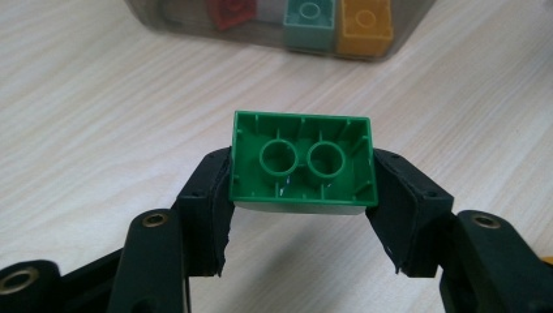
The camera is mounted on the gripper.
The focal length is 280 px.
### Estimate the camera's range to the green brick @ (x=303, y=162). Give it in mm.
The depth is 99 mm.

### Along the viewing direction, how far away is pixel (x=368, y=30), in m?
The depth is 0.176 m.

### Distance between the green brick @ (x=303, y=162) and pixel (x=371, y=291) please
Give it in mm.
~85 mm

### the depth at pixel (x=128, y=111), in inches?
Around 7.0 in.

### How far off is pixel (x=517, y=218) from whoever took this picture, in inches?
Somewhere near 6.2 in.

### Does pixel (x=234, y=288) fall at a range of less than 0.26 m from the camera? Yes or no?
yes

